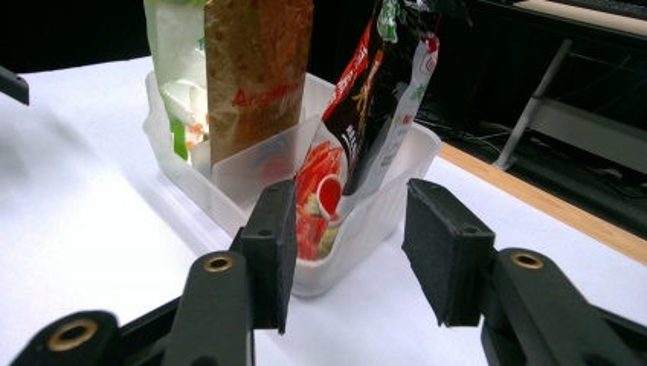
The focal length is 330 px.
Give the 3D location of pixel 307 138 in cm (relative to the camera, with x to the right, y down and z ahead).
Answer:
(-1.5, -4.2, 31.4)

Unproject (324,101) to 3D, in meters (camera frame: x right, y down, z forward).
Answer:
(0.001, -0.077, 0.315)

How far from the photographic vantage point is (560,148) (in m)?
1.799

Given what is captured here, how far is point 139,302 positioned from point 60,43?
1.158m

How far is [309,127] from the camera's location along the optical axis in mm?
311

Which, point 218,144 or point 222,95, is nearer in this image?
point 222,95

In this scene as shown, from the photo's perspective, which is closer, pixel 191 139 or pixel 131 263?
pixel 131 263

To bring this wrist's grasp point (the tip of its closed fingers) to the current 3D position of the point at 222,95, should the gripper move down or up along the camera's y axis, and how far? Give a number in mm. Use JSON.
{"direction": "up", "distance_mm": 68}

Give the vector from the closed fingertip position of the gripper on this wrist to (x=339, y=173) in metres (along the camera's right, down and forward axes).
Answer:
(0.002, -0.013, 0.098)

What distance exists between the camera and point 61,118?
0.377m

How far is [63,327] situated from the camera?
5.3 centimetres

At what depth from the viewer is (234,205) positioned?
0.228m

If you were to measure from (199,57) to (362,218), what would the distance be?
0.209m

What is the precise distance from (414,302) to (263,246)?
0.203 metres

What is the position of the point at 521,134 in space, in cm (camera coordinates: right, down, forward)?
(90.2, -21.8, 150.1)

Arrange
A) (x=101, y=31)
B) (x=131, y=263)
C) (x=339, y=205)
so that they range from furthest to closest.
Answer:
1. (x=101, y=31)
2. (x=131, y=263)
3. (x=339, y=205)

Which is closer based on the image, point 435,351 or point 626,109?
point 435,351

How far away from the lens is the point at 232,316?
0.176 ft

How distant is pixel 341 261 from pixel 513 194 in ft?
0.896

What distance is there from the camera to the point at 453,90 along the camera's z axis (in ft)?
5.849

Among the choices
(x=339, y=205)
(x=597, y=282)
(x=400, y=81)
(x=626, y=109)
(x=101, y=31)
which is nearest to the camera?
(x=400, y=81)

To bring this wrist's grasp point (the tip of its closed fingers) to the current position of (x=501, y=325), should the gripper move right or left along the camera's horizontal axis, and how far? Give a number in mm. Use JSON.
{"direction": "right", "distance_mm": 27}

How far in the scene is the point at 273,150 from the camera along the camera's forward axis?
11.17 inches

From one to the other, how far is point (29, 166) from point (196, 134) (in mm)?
163

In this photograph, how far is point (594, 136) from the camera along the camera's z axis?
1379 millimetres

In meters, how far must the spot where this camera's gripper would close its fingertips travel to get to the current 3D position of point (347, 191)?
0.064

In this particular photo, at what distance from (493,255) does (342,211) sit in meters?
0.115
